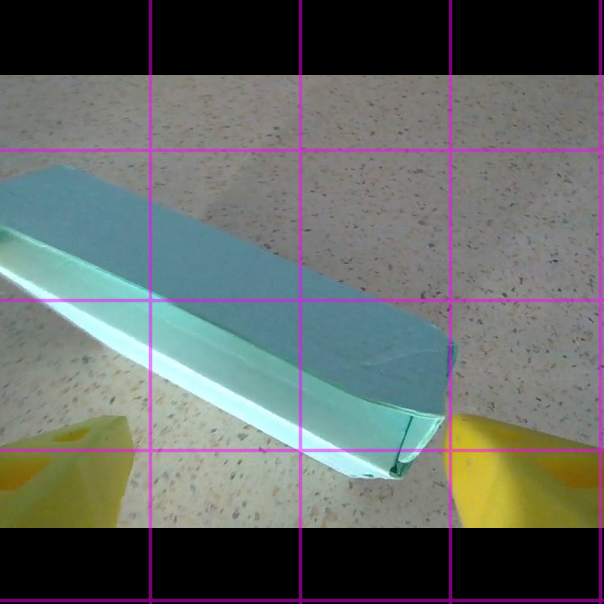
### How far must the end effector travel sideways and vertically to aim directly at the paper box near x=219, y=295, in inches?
0.7 to the left; 0.8 up

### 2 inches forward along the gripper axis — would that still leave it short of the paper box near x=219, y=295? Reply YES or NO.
NO.

